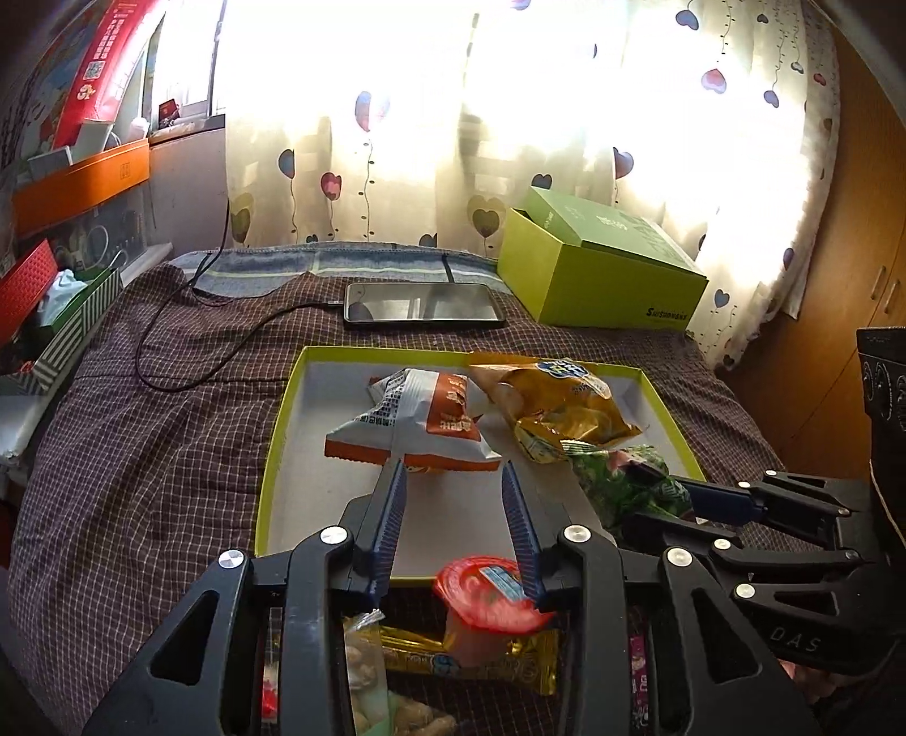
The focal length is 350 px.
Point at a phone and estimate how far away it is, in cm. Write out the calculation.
Position in the image: (424, 303)
Edge pixels: (342, 305), (497, 304)
Apparent size = sqrt((497 - 342)^2 + (305 - 304)^2) = 155 px
Physical size: about 16.1 cm
Depth = focal length * physical size / apparent size = 350 * 16.1 / 155 = 36.4 cm
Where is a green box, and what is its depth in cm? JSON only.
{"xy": [599, 282], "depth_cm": 34.6}
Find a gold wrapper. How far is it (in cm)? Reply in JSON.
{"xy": [424, 656], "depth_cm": 11.4}
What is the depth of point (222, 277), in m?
0.349
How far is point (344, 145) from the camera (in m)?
0.410
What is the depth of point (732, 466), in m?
0.248
